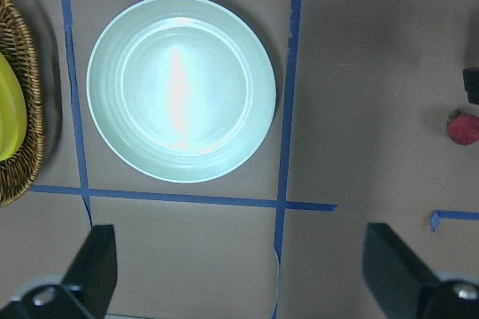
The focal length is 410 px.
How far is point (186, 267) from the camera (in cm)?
52.6
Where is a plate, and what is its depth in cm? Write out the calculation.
Position in the image: (181, 81)
Edges: (87, 88), (274, 88)
Span in pixels = 274 − 87 = 187 px
True span ≈ 19.6 cm
Distance from the camera = focal length × true span ÷ span in pixels = 410 × 19.6 ÷ 187 = 43.0 cm
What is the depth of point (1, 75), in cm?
42.6
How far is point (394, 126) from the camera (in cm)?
43.1
